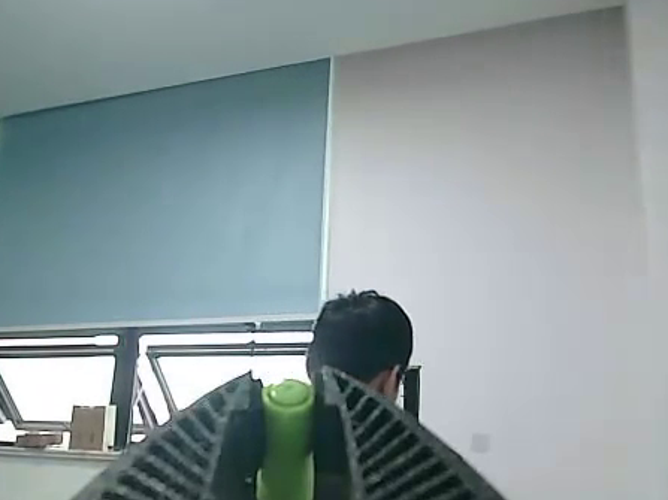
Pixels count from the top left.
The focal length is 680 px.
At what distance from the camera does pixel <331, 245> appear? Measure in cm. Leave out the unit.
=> 215.0
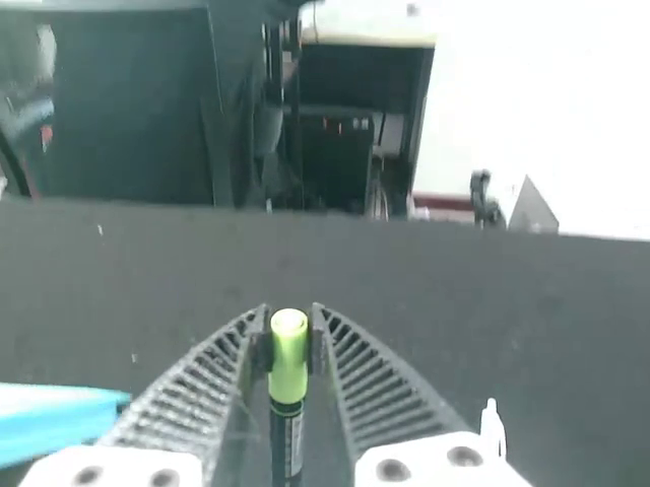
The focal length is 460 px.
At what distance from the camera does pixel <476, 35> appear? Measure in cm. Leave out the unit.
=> 125.8
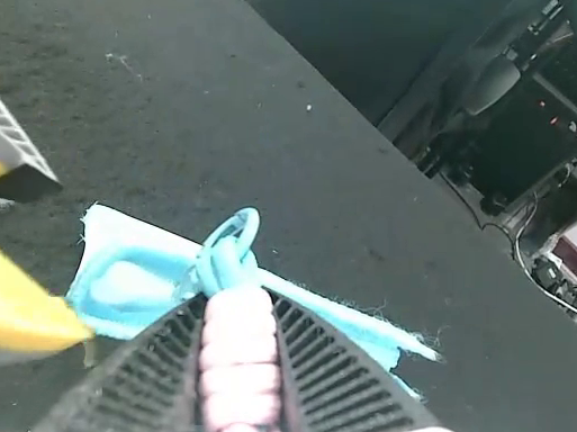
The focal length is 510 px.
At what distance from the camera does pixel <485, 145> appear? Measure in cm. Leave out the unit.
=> 152.3
